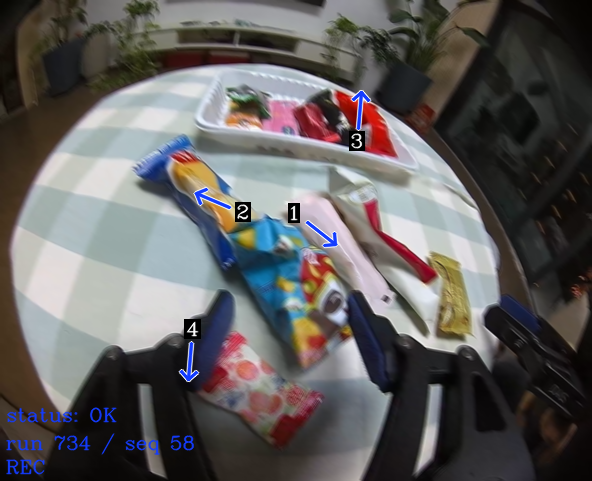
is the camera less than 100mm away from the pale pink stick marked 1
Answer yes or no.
no
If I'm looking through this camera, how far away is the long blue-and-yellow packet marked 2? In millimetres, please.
Maybe 138mm.
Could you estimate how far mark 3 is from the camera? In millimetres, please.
1741mm, roughly.
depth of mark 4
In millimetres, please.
Its depth is about 58mm.
